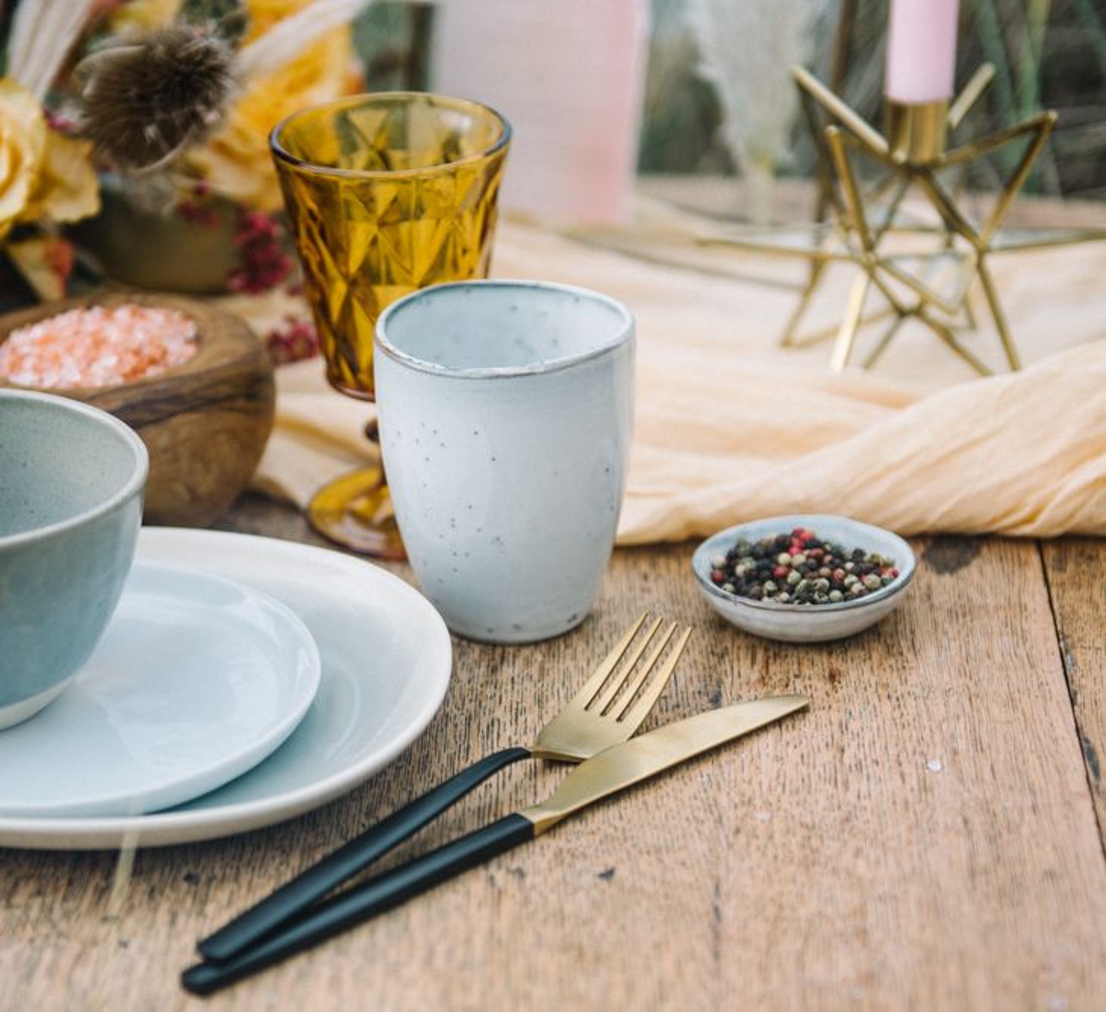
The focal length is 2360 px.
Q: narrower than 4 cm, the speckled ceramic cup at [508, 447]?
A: No.
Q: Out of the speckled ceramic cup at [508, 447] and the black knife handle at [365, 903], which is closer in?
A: black knife handle
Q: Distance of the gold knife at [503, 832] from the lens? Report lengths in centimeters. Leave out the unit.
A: 64.3
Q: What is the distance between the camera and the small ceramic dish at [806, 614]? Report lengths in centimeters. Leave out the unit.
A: 73.8
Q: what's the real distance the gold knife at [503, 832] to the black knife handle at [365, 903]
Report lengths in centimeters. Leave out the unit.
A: 4.7
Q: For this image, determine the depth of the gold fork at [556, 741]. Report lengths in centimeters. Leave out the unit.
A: 68.8
